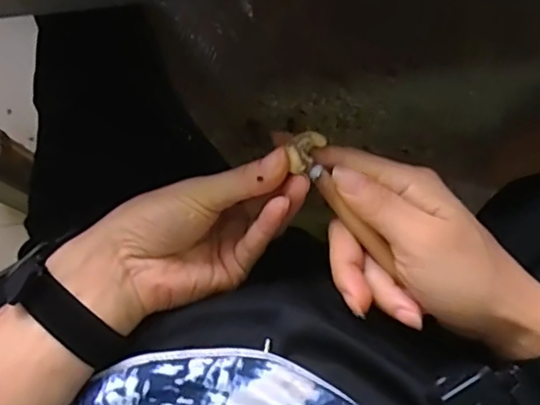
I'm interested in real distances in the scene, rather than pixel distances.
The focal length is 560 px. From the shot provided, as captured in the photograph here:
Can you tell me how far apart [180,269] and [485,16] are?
0.60m

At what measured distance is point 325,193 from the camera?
307 millimetres

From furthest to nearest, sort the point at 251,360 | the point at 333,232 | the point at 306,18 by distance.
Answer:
the point at 306,18 → the point at 333,232 → the point at 251,360

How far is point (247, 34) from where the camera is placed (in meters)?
0.75

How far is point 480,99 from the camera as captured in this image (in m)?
0.73

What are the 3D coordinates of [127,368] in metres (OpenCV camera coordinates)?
(-0.074, 0.087, 0.301)

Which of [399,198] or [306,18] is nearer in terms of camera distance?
[399,198]

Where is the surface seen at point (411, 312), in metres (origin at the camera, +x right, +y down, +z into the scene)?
(0.074, 0.058, 0.293)

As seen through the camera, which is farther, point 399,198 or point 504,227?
point 504,227

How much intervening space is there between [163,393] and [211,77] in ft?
1.82

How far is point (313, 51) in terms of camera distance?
0.74 metres

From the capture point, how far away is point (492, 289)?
272mm

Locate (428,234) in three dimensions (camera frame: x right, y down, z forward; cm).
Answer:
(7.9, 1.6, 27.9)

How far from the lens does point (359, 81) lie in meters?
0.75

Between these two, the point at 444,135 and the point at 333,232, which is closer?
the point at 333,232

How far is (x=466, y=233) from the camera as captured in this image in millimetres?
278

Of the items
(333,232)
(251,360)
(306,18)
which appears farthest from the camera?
(306,18)

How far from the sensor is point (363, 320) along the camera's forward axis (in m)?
0.31

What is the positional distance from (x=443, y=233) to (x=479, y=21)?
0.55m

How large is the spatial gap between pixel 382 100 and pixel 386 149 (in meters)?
0.07

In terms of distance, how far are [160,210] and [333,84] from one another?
19.59 inches

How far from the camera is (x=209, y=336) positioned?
1.026ft

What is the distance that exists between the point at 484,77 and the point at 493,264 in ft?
1.72
